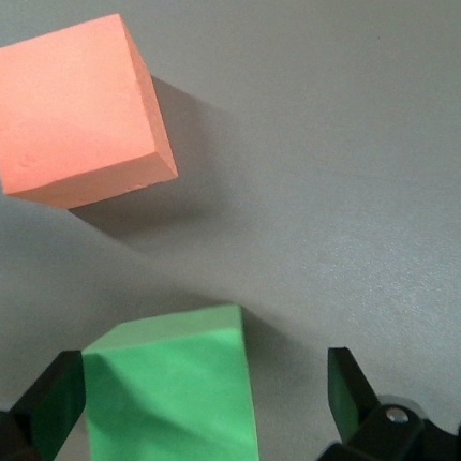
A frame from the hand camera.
**Question:** Which side should I shove the orange cube seen at 70,110 from, right or left, so it slides out of the frame across the more distant side edge?
**Answer:** Left

**Question:** When passing the orange cube seen at 70,110 over to the green cube seen at 168,392, does the object travel rightward in the photo?
**Answer:** Yes

